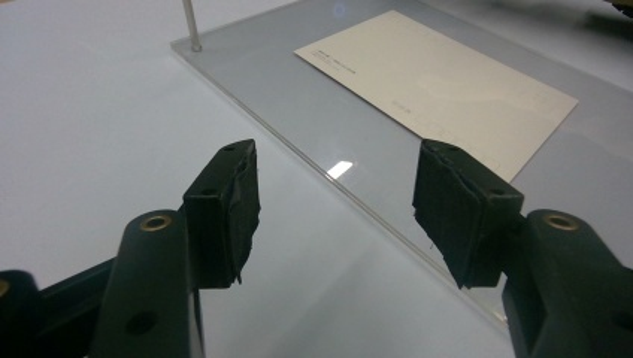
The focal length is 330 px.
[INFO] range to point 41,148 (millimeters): 184
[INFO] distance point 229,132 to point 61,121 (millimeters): 103
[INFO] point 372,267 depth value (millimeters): 152
